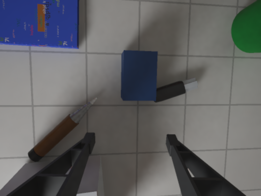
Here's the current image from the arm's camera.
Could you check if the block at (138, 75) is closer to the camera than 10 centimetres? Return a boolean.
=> false
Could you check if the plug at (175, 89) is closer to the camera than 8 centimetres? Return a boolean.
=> false
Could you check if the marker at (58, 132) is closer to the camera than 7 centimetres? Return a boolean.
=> false
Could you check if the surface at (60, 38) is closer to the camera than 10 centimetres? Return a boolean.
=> false
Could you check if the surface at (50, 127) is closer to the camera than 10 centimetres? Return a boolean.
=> false
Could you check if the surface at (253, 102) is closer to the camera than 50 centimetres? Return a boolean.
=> true
